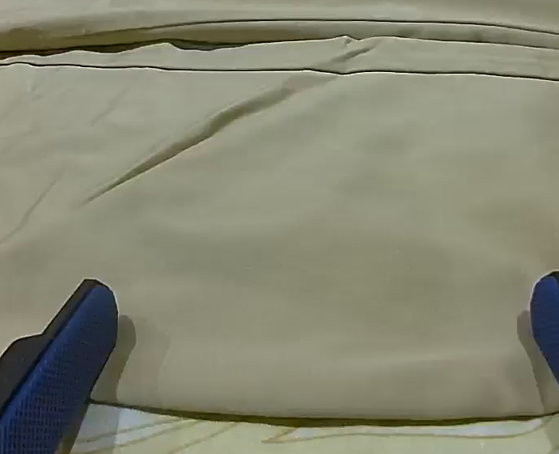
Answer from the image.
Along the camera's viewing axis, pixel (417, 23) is 23 cm out.
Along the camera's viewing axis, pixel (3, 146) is 19 cm out.
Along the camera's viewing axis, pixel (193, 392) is 11 cm out.
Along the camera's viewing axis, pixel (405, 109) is 19 cm out.
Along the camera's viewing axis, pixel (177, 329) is 12 cm out.
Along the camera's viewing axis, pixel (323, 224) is 14 cm out.
